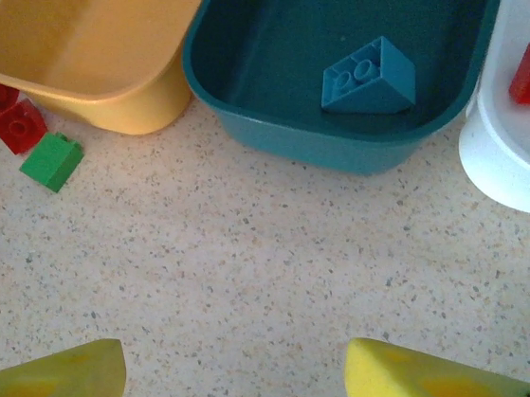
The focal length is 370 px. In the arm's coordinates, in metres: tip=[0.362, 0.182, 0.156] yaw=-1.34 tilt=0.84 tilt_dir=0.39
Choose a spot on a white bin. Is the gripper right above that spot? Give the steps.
White bin: pixel (492, 159)
Going straight down, the gripper lands at: (275, 358)
Offset right in the image: about 0.122 m
Offset up in the image: about 0.096 m
Image right, in the arm's axes = (cos(yaw), sin(yaw)) = (cos(-1.34), sin(-1.34)) = (0.229, -0.973)
Image up, in the arm's axes = (-sin(yaw), cos(yaw)) = (0.973, 0.229)
Move = offset right * image right + offset up * image up = 0.122 * (0.229, -0.973) + 0.096 * (0.973, 0.229) = (0.121, -0.097) m
New position = tip + move = (0.362, 0.182) + (0.121, -0.097) = (0.483, 0.085) m
Distance to move = sqrt(0.121^2 + (-0.097)^2) = 0.155 m
Lined up (within 0.02 m)? 0.155 >= 0.02, so no
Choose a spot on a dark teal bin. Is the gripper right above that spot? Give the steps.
Dark teal bin: pixel (302, 140)
Going straight down, the gripper lands at: (275, 358)
Offset right in the image: about 0.026 m
Offset up in the image: about 0.114 m
Image right, in the arm's axes = (cos(yaw), sin(yaw)) = (cos(-1.34), sin(-1.34)) = (0.229, -0.973)
Image up, in the arm's axes = (-sin(yaw), cos(yaw)) = (0.973, 0.229)
Move = offset right * image right + offset up * image up = 0.026 * (0.229, -0.973) + 0.114 * (0.973, 0.229) = (0.117, 0.001) m
New position = tip + move = (0.362, 0.182) + (0.117, 0.001) = (0.479, 0.183) m
Distance to move = sqrt(0.117^2 + 0.001^2) = 0.117 m
Lined up (within 0.02 m)? 0.117 >= 0.02, so no
